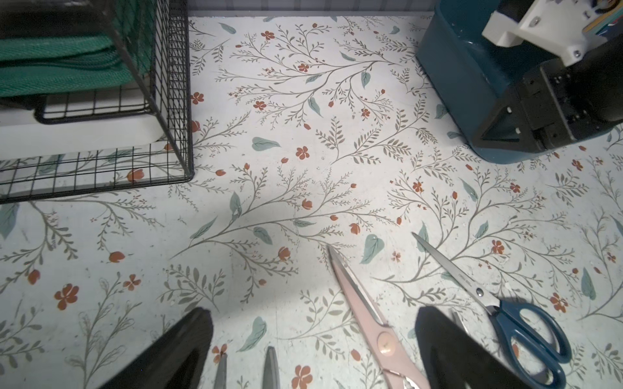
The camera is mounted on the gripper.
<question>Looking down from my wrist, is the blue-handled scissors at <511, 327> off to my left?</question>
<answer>No</answer>
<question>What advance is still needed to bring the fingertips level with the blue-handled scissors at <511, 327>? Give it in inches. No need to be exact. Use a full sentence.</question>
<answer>Along where the gripper points, the separation between its tips and the blue-handled scissors at <511, 327> is 3 in.</answer>
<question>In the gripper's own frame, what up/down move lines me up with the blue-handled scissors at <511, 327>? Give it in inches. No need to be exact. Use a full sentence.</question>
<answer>The TCP, moving up or down in gripper coordinates to center on the blue-handled scissors at <511, 327>, needs to go 4 in down.</answer>
